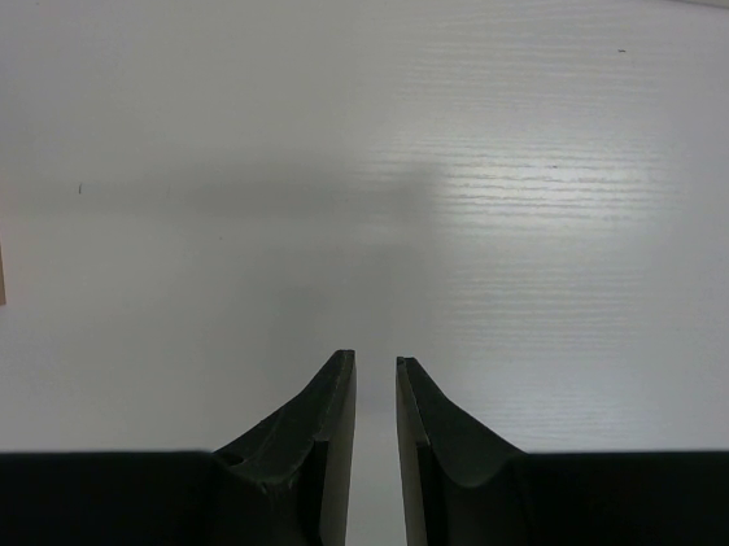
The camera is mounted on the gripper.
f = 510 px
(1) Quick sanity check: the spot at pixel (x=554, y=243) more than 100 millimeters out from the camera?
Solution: yes
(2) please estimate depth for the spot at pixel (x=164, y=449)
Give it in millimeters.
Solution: Roughly 304 millimeters.
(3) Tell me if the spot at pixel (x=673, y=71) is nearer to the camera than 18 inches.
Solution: yes
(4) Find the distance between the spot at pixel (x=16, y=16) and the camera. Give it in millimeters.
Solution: Estimated at 278 millimeters.
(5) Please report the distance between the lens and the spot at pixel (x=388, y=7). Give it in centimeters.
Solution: Close to 25.8 centimeters.
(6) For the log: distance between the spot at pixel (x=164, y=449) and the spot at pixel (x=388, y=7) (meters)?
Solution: ~0.277 meters
